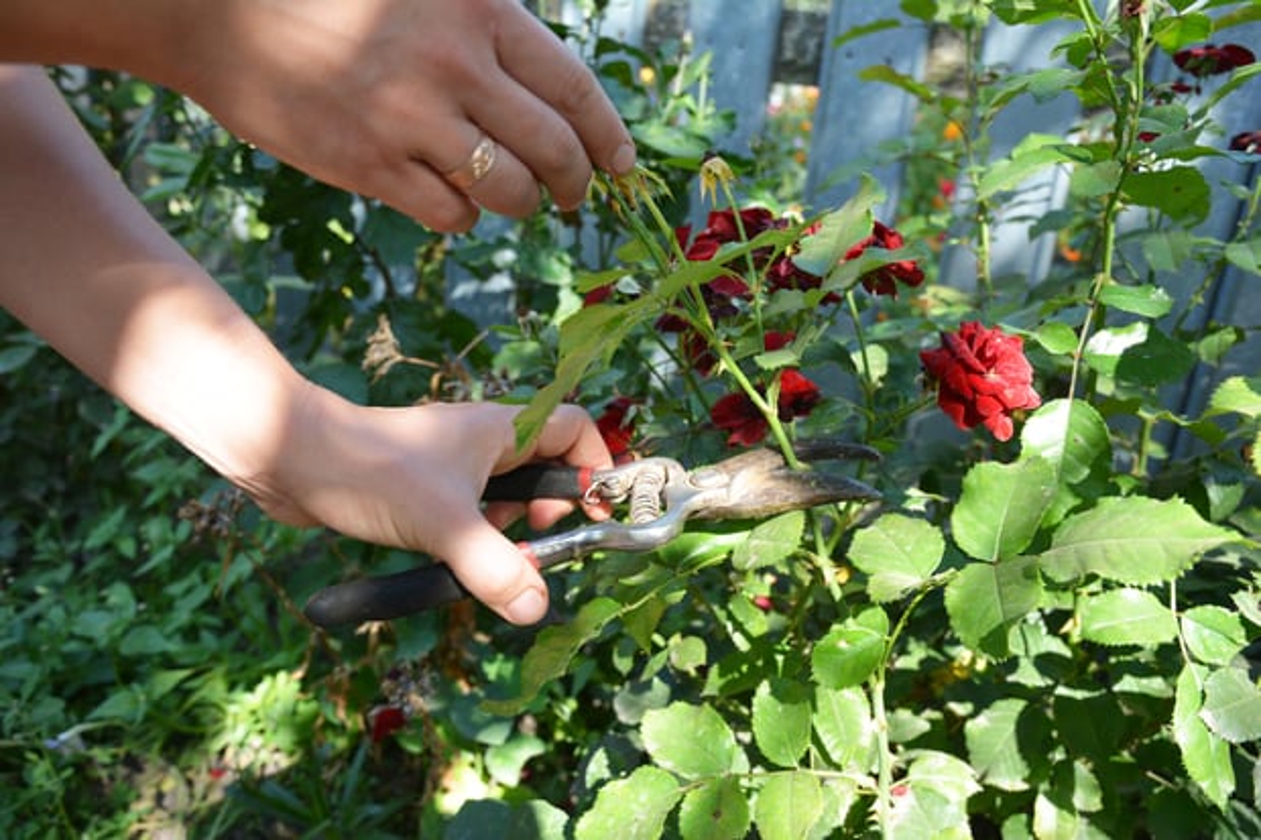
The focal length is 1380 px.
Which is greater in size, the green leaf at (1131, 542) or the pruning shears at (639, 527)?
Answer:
the pruning shears
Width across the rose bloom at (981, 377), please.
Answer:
4.2 centimeters
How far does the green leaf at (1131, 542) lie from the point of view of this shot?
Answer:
43.4 centimeters
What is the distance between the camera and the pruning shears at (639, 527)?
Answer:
47.9 centimeters
